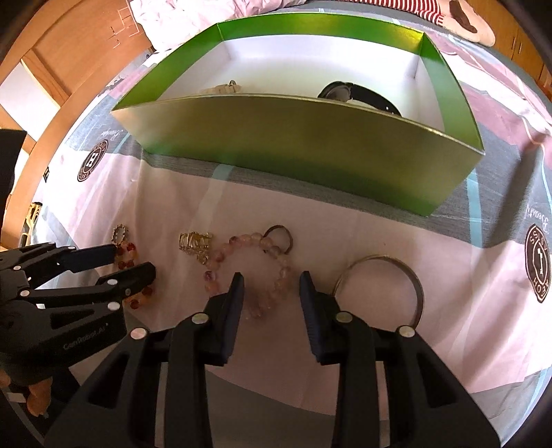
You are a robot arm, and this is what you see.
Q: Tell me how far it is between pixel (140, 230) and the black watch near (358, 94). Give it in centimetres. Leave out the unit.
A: 22.1
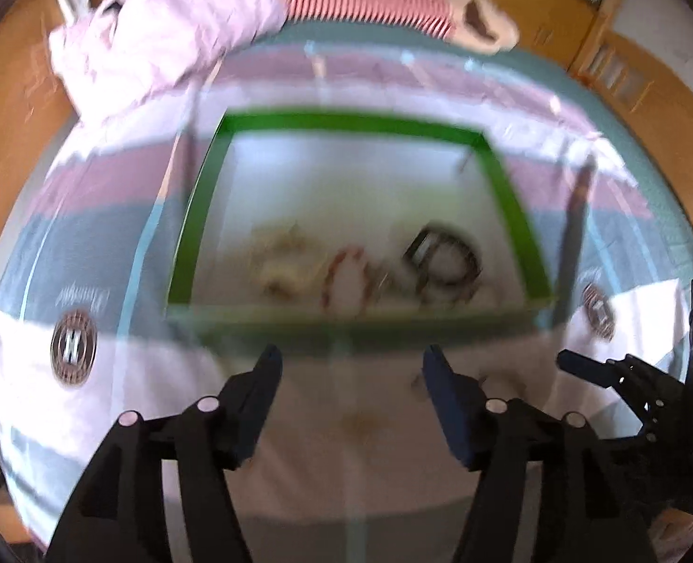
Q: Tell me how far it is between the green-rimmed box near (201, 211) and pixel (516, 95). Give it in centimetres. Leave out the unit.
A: 71.3
